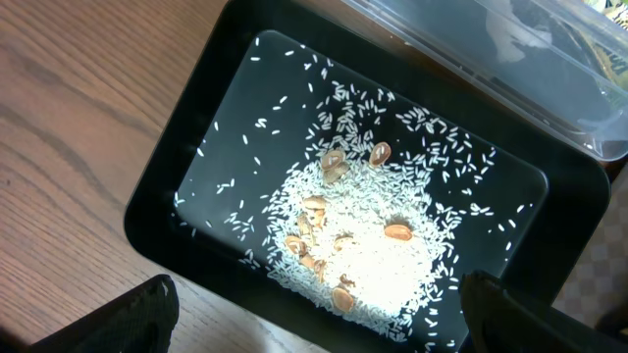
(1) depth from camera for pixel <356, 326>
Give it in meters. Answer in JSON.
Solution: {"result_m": 0.240}
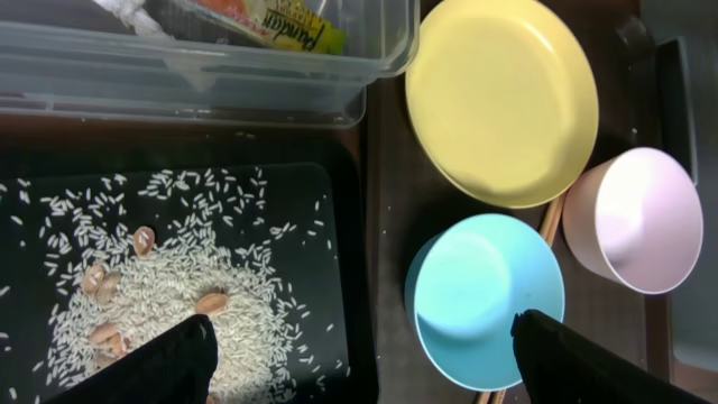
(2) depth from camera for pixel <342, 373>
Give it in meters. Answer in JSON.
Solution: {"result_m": 0.264}
